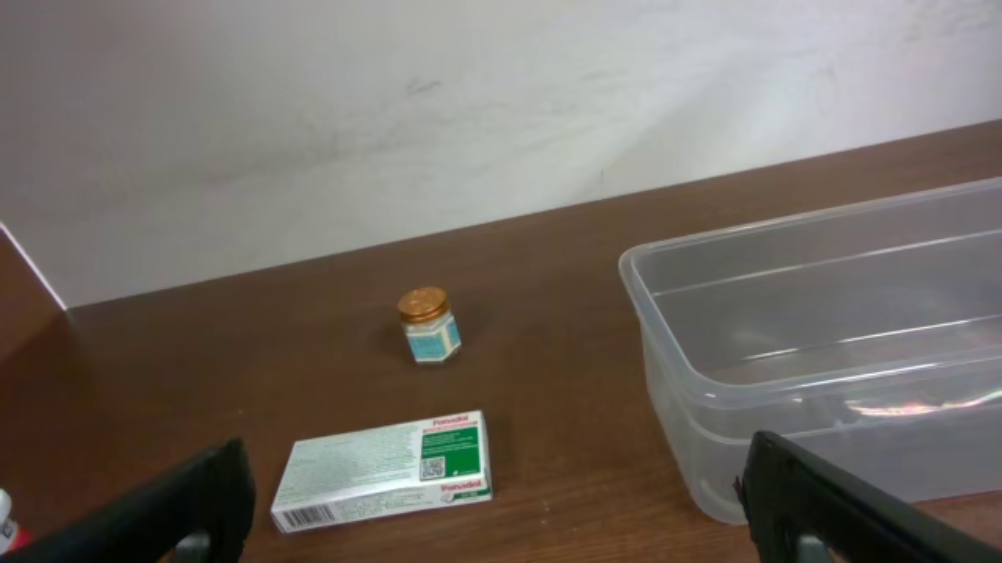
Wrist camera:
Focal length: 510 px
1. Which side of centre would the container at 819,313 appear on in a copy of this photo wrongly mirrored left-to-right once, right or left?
Left
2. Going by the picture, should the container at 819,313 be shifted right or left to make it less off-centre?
Left
